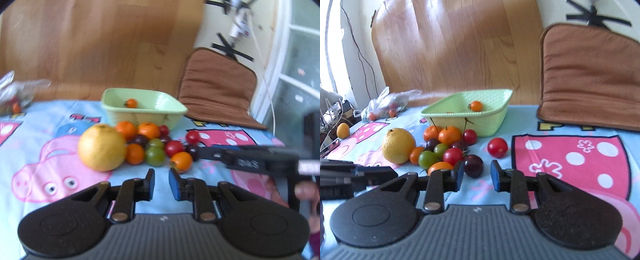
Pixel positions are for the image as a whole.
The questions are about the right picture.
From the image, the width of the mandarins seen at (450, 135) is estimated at 3.1 cm.
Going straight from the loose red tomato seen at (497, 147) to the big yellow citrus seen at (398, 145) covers 12.7 cm.
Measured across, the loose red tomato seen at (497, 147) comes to 2.4 cm.
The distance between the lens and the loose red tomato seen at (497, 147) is 16.6 cm.
